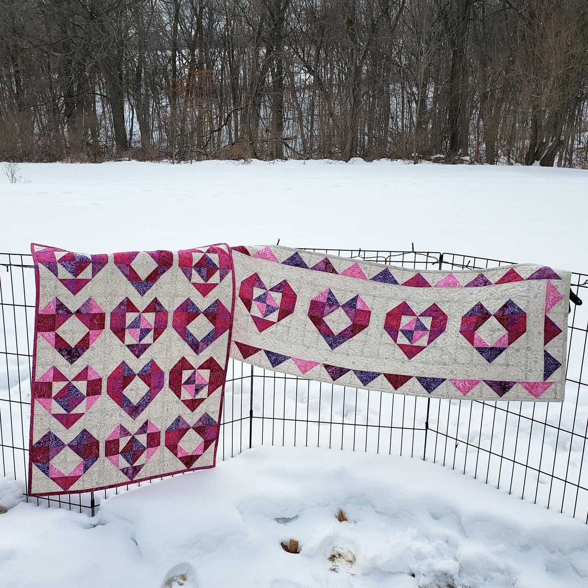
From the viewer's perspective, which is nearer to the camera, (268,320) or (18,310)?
(268,320)

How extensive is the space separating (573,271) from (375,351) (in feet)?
11.4

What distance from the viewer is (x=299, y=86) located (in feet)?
60.2

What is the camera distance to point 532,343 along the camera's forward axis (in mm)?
2619

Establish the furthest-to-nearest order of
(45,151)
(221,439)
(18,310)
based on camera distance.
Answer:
(45,151), (18,310), (221,439)

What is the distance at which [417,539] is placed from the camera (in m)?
2.61

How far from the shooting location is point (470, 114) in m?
17.3

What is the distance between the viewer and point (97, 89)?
21.9 metres

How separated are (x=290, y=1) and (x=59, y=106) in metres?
9.05

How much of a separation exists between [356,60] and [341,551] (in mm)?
16444

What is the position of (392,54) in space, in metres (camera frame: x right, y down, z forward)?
(3.21, -7.78, 17.91)

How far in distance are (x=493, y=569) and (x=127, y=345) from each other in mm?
1942

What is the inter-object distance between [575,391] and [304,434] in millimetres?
1807

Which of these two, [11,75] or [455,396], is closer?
[455,396]

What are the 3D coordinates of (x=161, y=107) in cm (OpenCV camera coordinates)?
(-487, -686, 2028)

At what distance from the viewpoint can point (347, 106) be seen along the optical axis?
56.1ft

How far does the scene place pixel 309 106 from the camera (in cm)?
1844

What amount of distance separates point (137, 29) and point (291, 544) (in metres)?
19.6

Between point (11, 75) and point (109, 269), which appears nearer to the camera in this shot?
point (109, 269)

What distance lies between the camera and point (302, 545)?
2607 mm

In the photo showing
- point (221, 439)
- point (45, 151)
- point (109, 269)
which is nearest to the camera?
point (109, 269)

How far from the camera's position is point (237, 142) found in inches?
667

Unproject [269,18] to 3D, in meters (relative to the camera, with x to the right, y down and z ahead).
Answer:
(-0.76, -8.57, 17.14)
